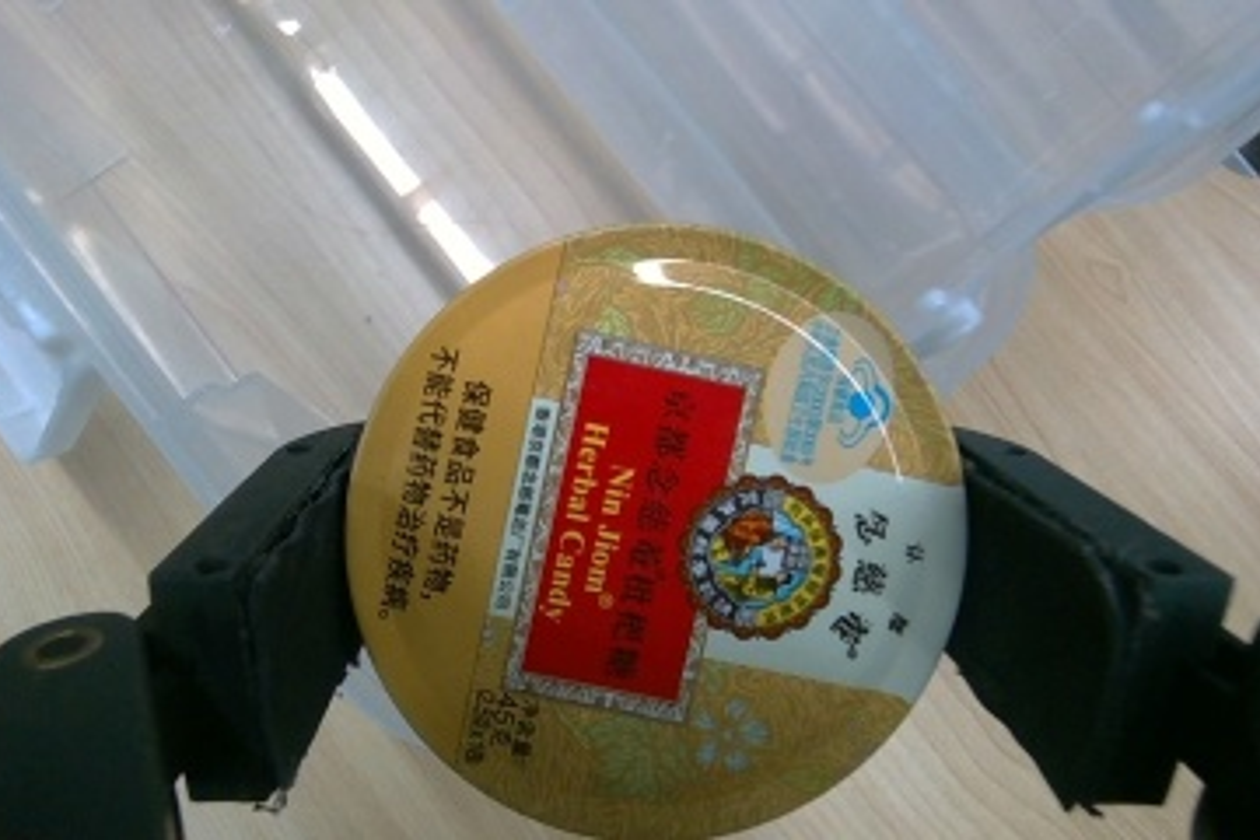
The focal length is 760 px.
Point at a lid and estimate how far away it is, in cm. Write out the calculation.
Position in the image: (656, 498)
Endpoints: (351, 530), (960, 530)
Span in the image = 960 − 351 = 609 px
True span ≈ 6.5 cm
Depth = focal length × true span ÷ span in the image = 760 × 6.5 ÷ 609 = 8.1 cm
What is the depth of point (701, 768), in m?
0.080
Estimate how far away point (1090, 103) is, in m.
0.304
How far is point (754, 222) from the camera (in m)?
0.282
